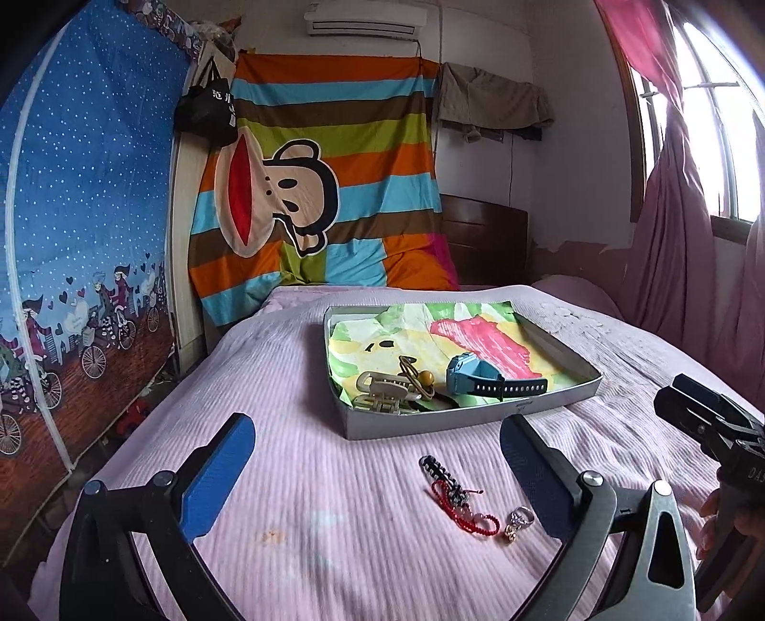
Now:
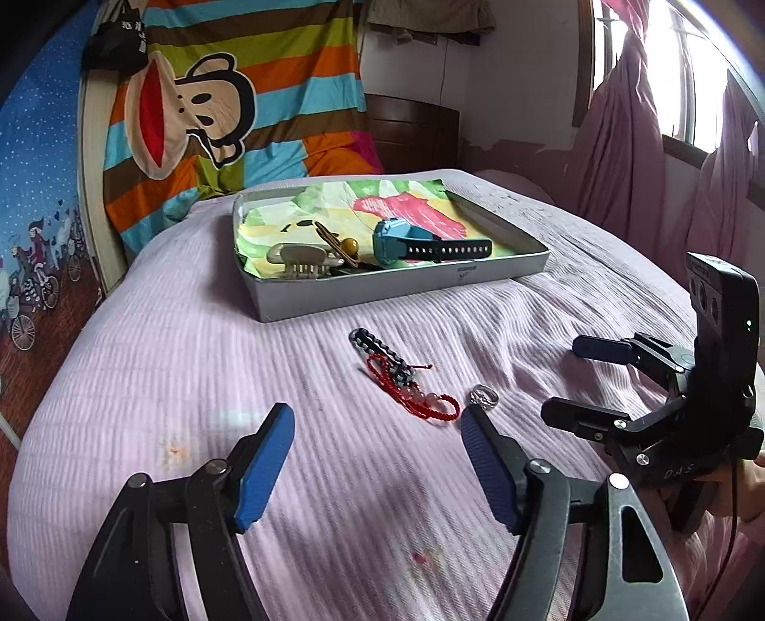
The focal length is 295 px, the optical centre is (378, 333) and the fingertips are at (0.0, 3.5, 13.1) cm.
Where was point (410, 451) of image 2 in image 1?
[454, 556]
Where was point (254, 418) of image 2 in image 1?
[339, 519]
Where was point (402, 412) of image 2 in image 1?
[453, 527]
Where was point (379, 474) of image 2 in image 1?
[428, 570]
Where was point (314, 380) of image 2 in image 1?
[388, 496]
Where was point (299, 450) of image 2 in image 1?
[371, 546]
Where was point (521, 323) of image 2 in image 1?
[566, 452]
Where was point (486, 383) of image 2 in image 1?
[526, 506]
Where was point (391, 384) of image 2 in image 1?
[448, 504]
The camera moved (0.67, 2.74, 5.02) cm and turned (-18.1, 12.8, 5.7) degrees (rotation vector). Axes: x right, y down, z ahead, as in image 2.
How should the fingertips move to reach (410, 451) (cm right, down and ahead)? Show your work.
Match in image 1: (454, 556)
Lens distortion: too large to triangulate
Depth ≈ 13.8 cm
Right of the camera ≈ 1.6 cm
Down from the camera ≈ 5.9 cm
From the fingertips = (right, down, depth) − fingertips = (1.6, 5.9, 13.8) − (0.0, 3.5, 13.1) = (1.6, 2.4, 0.7) cm
Would closing now pinch that exact spot? no
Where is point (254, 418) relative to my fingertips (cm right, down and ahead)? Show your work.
Match in image 1: (339, 519)
Lens distortion: too large to triangulate
Depth ≈ 13.3 cm
Right of the camera ≈ -6.1 cm
Down from the camera ≈ 4.2 cm
From the fingertips = (right, down, depth) − fingertips = (-6.1, 4.2, 13.3) − (0.0, 3.5, 13.1) = (-6.1, 0.7, 0.2) cm
Would closing now pinch that exact spot? no
